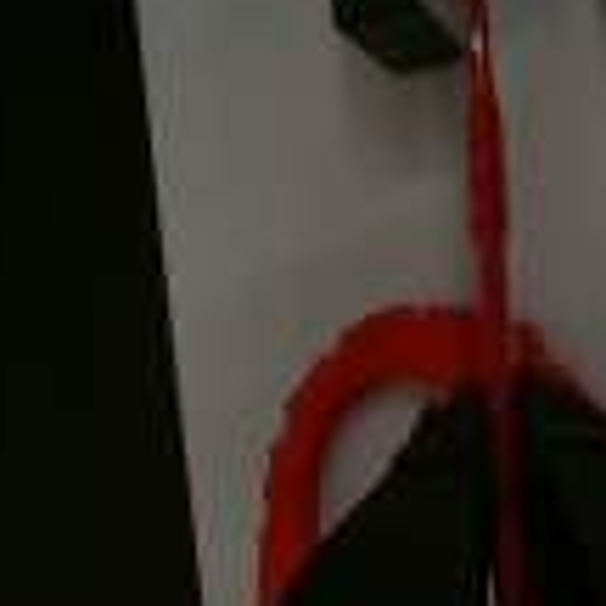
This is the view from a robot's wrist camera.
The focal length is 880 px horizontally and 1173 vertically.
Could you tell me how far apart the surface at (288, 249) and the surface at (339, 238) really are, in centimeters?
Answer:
1.5 centimeters
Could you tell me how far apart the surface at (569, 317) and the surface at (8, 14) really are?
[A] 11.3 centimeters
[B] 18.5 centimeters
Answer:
[B] 18.5 centimeters
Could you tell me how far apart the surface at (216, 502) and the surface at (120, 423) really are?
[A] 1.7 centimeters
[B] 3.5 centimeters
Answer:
[B] 3.5 centimeters
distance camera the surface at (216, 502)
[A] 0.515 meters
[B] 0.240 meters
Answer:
[B] 0.240 meters
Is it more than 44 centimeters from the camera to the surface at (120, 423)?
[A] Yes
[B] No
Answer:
[B] No
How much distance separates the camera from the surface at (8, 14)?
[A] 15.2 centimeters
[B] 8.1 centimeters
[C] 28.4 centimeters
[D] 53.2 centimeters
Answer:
[C] 28.4 centimeters
